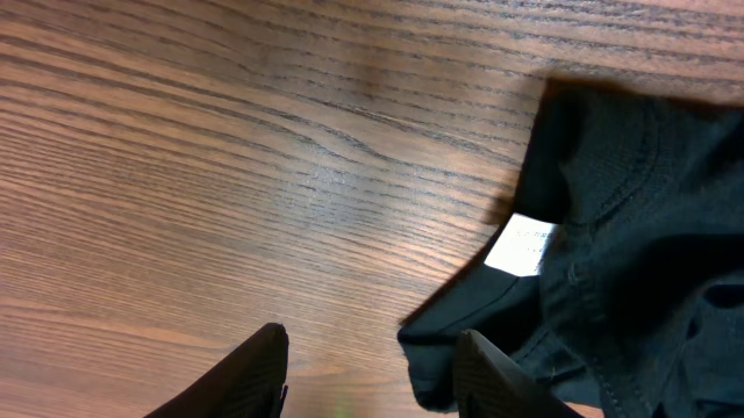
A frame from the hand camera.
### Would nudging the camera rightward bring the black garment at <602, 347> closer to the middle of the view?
Yes.

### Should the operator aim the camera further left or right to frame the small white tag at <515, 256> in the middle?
Right.

